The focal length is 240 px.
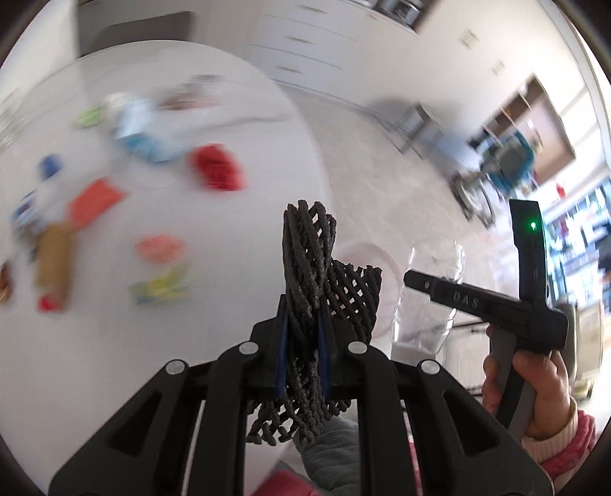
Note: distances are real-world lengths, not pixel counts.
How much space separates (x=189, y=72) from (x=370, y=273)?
1.695ft

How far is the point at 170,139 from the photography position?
0.270m

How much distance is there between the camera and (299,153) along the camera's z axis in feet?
1.079

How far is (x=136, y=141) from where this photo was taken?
251 mm

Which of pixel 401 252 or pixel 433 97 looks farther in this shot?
pixel 433 97

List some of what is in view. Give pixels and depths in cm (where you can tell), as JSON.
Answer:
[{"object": "light blue bag", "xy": [141, 130], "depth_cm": 26.1}, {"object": "red wrapper", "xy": [218, 172], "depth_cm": 25.5}, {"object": "black foam net sleeve", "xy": [309, 267]}, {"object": "white table", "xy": [229, 95], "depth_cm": 34.3}, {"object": "yellow-green wrapper", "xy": [160, 286], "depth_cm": 20.2}, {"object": "orange packet", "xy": [96, 198]}]

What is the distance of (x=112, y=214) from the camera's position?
0.207 m

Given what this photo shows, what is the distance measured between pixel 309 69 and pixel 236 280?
6.538 ft

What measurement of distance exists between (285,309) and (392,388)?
0.062m

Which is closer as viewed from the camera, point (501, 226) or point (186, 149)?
point (186, 149)

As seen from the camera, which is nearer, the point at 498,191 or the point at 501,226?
the point at 498,191

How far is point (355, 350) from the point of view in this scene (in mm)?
74

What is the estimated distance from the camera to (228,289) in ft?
0.736

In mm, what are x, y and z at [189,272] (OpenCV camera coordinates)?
(-113, 24, 217)

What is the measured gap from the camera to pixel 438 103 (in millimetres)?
1625

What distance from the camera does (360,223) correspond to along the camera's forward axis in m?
1.286

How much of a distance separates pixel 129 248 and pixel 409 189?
174.4cm

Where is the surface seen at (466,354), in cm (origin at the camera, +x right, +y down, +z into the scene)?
(109.8, 70.6, 118.6)
